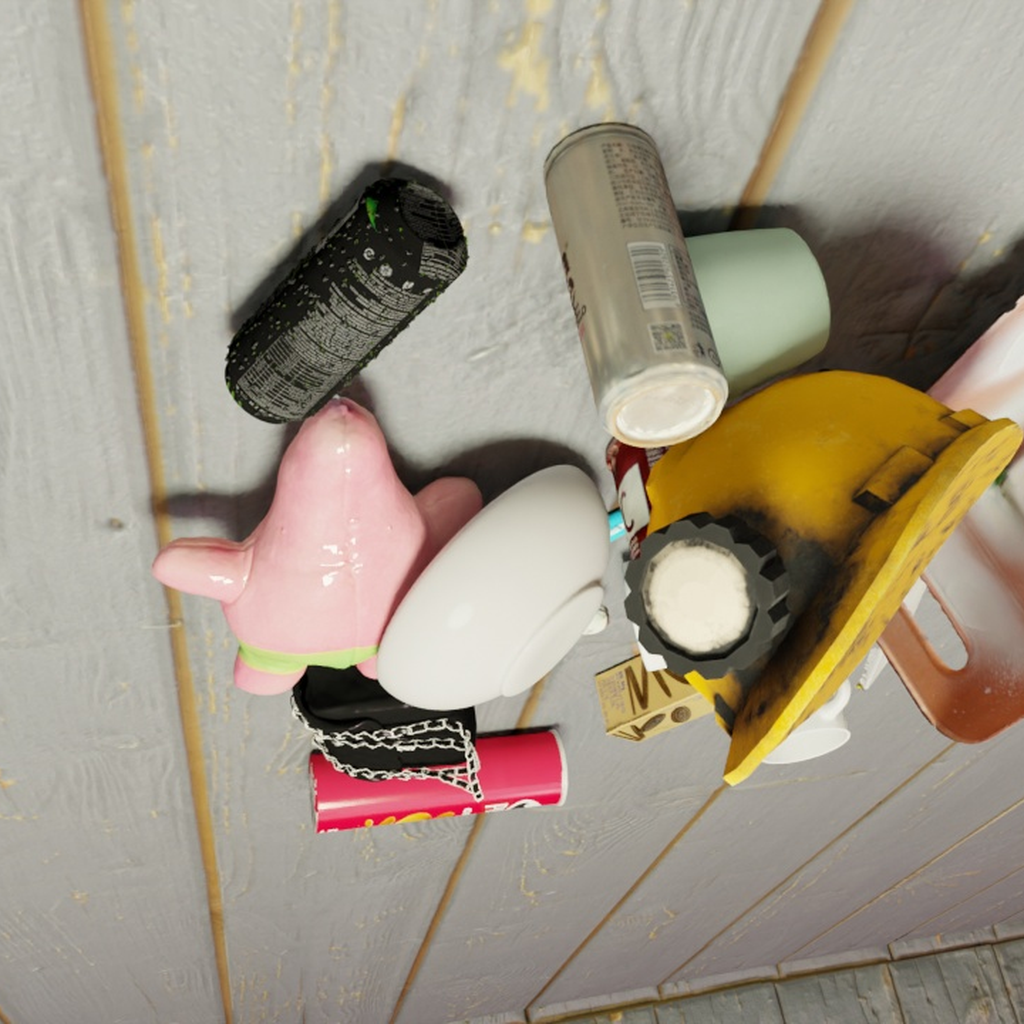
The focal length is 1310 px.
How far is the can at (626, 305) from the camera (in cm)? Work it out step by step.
Edge pixels: (583, 127), (677, 444)
Actual size ≈ 13.9 cm
Size in pixels = √((677 − 583)² + (444 − 127)²) = 331 px
Distance from the camera = focal length × actual size ÷ size in pixels = 1310 × 13.9 ÷ 331 = 55.0 cm
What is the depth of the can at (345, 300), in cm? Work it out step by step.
Edge pixels: (445, 199), (238, 406)
Actual size ≈ 13.1 cm
Size in pixels = √((445 − 238)² + (406 − 199)²) = 293 px
Distance from the camera = focal length × actual size ÷ size in pixels = 1310 × 13.1 ÷ 293 = 58.6 cm
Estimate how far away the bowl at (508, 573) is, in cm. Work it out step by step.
Edge pixels: (383, 687), (604, 502)
Actual size ≈ 17.4 cm
Size in pixels = √((604 − 383)² + (687 − 502)²) = 288 px
Distance from the camera = focal length × actual size ÷ size in pixels = 1310 × 17.4 ÷ 288 = 79.1 cm
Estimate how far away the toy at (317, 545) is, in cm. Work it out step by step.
Edge pixels: (239, 689), (471, 480)
Actual size ≈ 17.7 cm
Size in pixels = √((471 − 239)² + (689 − 480)²) = 312 px
Distance from the camera = focal length × actual size ÷ size in pixels = 1310 × 17.7 ÷ 312 = 74.3 cm
